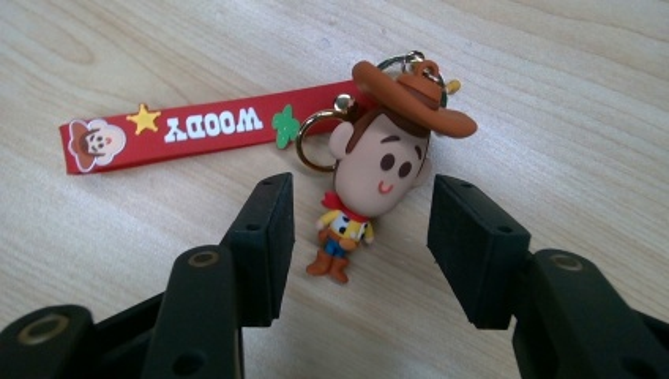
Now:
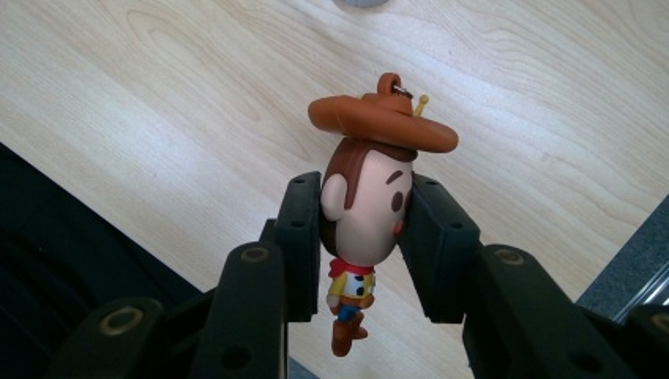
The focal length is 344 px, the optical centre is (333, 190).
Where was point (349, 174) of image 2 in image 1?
moved
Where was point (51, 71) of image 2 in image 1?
out of view
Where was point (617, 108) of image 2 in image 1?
out of view
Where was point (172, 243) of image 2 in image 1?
out of view
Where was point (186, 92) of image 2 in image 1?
out of view
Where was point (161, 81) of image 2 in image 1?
out of view
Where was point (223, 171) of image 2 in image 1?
[30, 177]
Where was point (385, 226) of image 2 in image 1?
moved
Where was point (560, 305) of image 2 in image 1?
on the gripper
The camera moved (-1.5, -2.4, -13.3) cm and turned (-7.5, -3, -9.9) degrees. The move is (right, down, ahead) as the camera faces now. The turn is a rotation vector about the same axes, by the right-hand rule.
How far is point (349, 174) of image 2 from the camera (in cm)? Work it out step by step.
In image 1: it moved, so can't triangulate
Estimated depth: about 9.3 cm
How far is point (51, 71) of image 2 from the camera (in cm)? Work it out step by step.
In image 1: out of view, so can't triangulate
Estimated depth: about 25.6 cm
